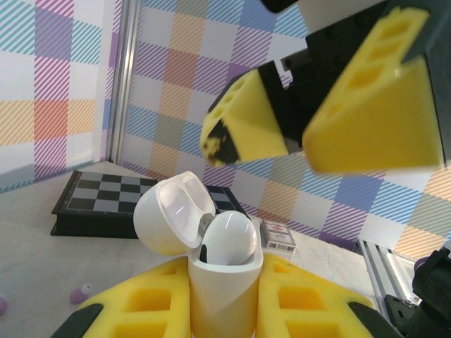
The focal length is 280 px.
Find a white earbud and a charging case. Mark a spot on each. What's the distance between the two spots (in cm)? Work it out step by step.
White earbud: pixel (229, 243), depth: about 7.5 cm
Charging case: pixel (174, 214), depth: about 7.5 cm
Offset across the image: about 1.7 cm
Depth offset = 7.5 - 7.5 = 0.0 cm
Total distance = sqrt(offset across the image^2 + depth offset^2) = sqrt(1.7^2 + 0.0^2) = 1.7 cm
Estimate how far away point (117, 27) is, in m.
0.73
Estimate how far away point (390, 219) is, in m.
0.67
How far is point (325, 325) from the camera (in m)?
0.05
